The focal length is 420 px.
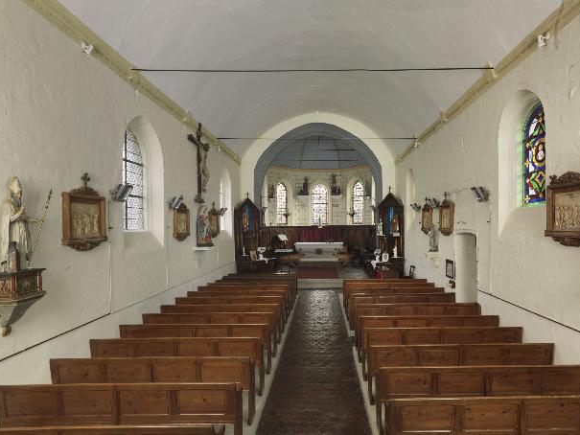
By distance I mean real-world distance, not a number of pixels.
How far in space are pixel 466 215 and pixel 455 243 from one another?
3.75ft

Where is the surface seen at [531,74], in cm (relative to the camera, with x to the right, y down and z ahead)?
(387, -229, 655)

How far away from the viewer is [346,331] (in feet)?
33.8

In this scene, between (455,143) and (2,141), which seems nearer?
(2,141)

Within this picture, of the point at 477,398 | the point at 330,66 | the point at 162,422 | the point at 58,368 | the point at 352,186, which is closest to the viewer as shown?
the point at 477,398

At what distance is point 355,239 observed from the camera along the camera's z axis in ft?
86.0

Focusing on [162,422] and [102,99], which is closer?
[162,422]

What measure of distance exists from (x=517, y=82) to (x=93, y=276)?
25.3 ft

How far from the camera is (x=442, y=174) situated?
450 inches

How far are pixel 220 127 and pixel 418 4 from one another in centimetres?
796

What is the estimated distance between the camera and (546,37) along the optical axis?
598 cm

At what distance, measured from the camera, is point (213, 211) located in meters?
13.7

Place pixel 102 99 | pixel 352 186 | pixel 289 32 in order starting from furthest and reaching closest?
pixel 352 186 → pixel 289 32 → pixel 102 99

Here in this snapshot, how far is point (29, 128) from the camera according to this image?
220 inches

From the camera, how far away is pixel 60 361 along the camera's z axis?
18.8 feet

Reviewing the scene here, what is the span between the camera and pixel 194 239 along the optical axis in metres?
11.9

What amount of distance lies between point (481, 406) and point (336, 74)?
37.8ft

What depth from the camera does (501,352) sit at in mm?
5814

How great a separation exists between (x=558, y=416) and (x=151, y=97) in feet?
28.8

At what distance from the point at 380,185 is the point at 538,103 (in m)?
12.1

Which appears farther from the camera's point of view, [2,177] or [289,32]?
[289,32]

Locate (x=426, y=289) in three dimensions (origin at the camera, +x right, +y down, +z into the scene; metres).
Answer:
(3.56, 1.89, 10.89)

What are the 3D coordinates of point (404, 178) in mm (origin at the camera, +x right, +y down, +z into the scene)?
(4610, -1565, 16851)
